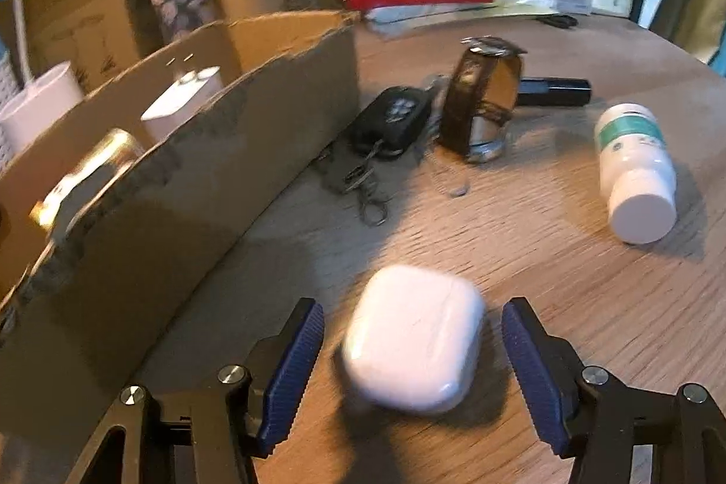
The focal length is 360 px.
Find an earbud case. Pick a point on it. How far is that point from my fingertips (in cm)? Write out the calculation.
Where the fingertips would meet: at (415, 308), depth ~ 12.9 cm
Earbud case: at (415, 347), depth ~ 10.6 cm
Ahead = object depth - fingertip depth = 10.6 - 12.9 = -2.3 cm
Right of the fingertips ~ 0.0 cm
Down from the fingertips ~ 0.6 cm
Distance = sqrt(ahead**2 + right**2 + down**2) = sqrt((-2.3)**2 + 0.0**2 + 0.6**2) = 2.4 cm
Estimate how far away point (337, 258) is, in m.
0.16
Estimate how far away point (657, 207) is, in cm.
13.6
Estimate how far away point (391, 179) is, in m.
0.19
